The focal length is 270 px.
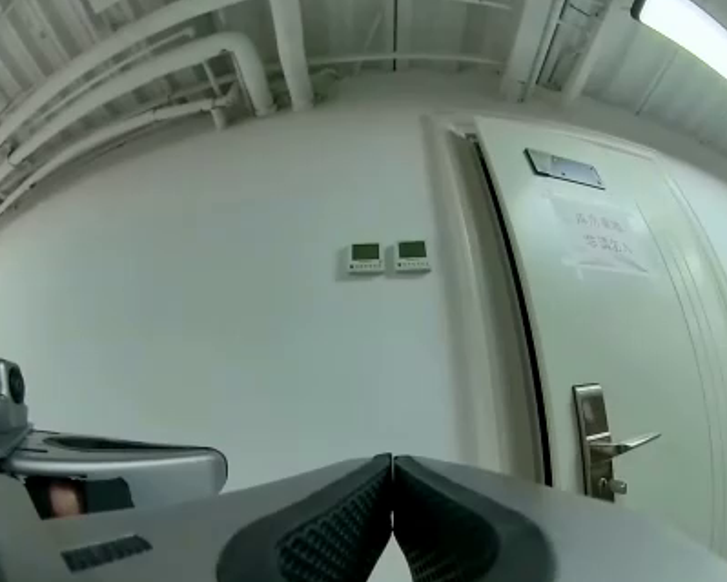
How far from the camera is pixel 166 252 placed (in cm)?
76.8

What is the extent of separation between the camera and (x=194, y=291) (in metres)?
0.70

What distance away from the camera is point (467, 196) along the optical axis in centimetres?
75.4

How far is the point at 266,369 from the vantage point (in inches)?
23.02

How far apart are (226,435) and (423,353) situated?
18.41 inches

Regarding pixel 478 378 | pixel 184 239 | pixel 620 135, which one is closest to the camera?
pixel 478 378

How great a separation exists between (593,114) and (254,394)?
6.260 feet

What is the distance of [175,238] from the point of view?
78.8 cm

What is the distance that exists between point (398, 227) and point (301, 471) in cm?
62.3

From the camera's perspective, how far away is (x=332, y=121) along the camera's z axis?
985 millimetres

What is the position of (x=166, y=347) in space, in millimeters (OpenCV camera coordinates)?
(-509, 135, 631)

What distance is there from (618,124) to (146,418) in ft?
7.54

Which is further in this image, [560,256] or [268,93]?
[268,93]

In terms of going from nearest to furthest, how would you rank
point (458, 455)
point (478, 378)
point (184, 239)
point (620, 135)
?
1. point (458, 455)
2. point (478, 378)
3. point (184, 239)
4. point (620, 135)

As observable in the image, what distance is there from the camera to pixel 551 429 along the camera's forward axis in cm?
42.3

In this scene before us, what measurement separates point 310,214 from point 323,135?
0.39 metres

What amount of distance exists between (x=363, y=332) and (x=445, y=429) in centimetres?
27.0

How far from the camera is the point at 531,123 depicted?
929 mm

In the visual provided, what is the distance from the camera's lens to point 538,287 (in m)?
0.54

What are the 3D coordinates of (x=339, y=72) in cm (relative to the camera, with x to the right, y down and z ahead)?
(-13.4, -104.4, 115.2)

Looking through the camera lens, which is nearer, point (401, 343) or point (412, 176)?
point (401, 343)

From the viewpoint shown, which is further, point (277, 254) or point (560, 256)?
point (277, 254)

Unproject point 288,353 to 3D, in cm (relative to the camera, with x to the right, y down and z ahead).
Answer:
(-16.8, 13.6, 59.8)
